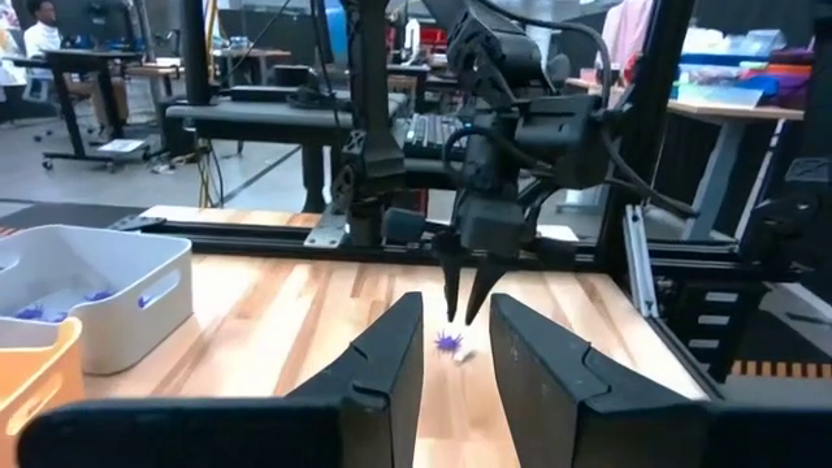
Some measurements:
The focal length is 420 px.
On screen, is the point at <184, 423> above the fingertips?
No.
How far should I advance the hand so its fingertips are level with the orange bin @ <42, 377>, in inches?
Around 5.1 in forward.
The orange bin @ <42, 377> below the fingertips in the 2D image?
Yes.
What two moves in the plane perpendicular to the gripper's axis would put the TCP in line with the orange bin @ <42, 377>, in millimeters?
It's 258 mm left and 124 mm down.
